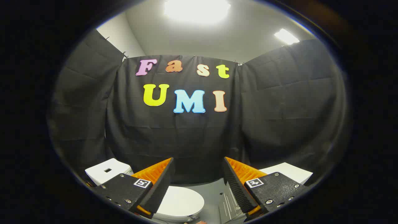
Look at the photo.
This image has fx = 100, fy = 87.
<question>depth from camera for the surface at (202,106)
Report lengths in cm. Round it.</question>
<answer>The surface at (202,106) sits about 113 centimeters away.</answer>
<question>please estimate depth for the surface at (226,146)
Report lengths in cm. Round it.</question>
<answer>Approximately 114 centimeters.</answer>
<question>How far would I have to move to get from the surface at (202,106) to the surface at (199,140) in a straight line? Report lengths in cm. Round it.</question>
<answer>Looks like 42 centimeters.</answer>
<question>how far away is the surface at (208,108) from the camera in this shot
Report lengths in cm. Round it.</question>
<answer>I'd say 114 centimeters.</answer>
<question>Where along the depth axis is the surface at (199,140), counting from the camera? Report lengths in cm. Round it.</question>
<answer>Roughly 107 centimeters from the viewpoint.</answer>
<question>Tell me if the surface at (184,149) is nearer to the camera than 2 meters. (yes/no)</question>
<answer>yes</answer>
